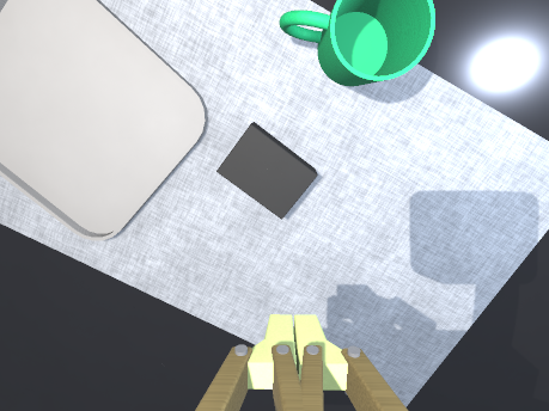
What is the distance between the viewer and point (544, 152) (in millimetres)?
363

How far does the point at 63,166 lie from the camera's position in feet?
1.260

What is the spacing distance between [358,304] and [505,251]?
17.2 centimetres

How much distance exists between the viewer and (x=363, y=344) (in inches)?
17.20

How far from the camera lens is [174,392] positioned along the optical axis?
1.538 feet

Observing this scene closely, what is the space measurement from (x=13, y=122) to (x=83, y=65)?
0.099 m

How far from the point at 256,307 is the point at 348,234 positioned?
14.0 cm

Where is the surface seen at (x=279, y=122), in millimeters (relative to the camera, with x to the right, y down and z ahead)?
(6, -86, 365)

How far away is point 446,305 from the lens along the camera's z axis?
1.369ft

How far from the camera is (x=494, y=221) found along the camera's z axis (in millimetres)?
386

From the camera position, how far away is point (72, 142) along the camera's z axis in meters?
0.376

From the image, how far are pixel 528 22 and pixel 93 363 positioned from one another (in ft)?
2.013

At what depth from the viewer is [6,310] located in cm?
44.3

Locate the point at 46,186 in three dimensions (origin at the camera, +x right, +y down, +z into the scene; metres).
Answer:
(-0.249, -0.020, 0.392)
